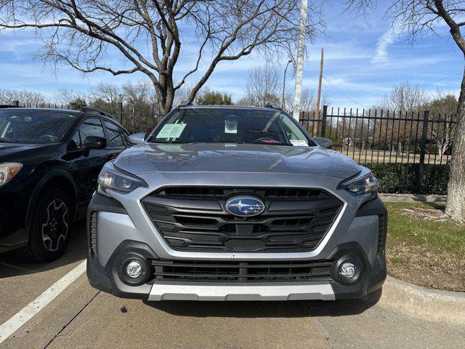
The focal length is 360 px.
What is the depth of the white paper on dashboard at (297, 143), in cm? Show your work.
Opposite edges: (290, 142), (307, 143)
Physical span ≈ 17.4 cm
Span in pixels = √((307 − 290)² + (143 − 142)²) = 17 px
Depth = focal length × physical span ÷ span in pixels = 360 × 17.4 ÷ 17 = 368.5 cm
